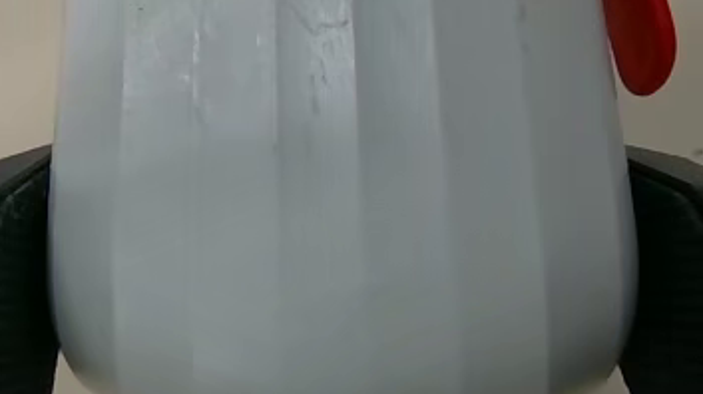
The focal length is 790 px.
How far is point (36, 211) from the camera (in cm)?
8.6
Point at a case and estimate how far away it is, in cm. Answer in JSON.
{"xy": [337, 104], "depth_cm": 7.4}
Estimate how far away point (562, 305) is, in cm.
7.0
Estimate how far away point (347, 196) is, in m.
0.072
